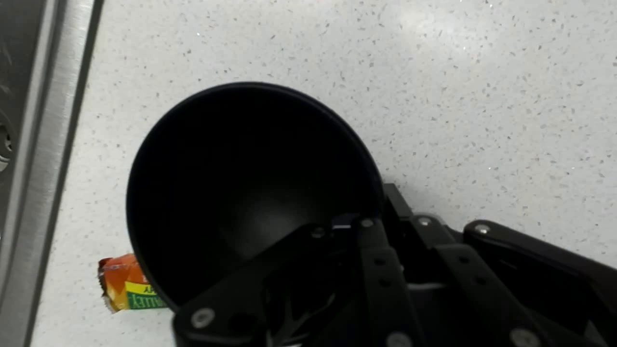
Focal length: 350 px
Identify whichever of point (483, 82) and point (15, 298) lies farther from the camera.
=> point (15, 298)
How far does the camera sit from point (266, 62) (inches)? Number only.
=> 10.1
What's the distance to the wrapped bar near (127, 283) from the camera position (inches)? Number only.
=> 10.8
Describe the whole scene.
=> A black gripper is at the rim of a round, black, cup-like container on a pale speckled countertop. An orange, yellow and green wrapper pokes out beside the container at the lower left. The metal edge of what looks like a sink runs along the left side.
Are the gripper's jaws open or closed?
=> They look closed on the container's rim
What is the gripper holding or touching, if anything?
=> A black, round, cup-like container
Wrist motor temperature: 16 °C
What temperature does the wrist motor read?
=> 16 °C
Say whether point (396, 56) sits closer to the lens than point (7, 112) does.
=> yes
